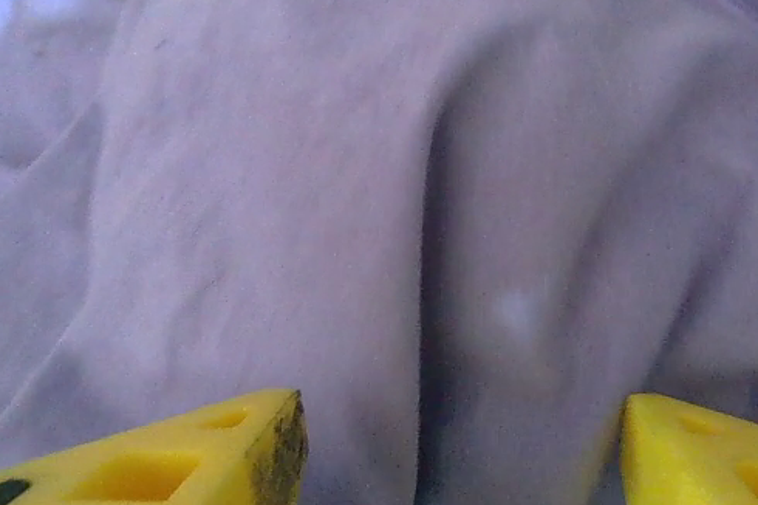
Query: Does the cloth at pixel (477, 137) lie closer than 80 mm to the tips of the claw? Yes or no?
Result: Yes.
